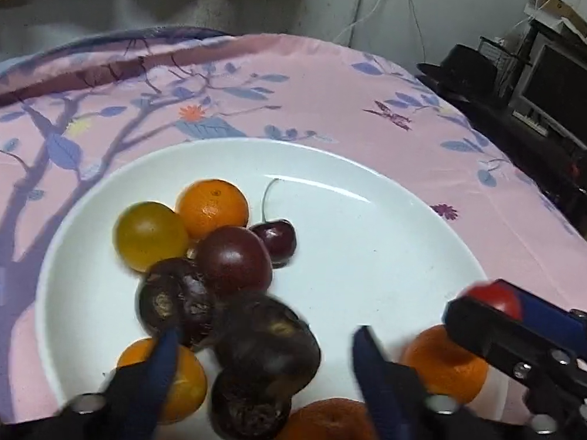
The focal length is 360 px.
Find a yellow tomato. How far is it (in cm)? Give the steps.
Location: (151, 236)
Edge pixels: (114, 249), (182, 220)
Size in the image = √((182 − 114)² + (249 − 220)²) = 74 px
Physical size ≈ 3.9 cm
Depth = focal length × physical size ÷ size in the image = 360 × 3.9 ÷ 74 = 19.0 cm
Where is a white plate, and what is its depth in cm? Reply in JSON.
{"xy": [387, 188], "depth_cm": 25.8}
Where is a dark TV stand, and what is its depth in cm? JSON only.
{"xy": [524, 142], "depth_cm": 79.9}
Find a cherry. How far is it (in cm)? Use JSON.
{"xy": [279, 240], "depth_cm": 20.4}
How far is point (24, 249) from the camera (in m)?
0.191
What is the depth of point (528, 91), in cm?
107.3
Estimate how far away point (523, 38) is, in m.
1.014
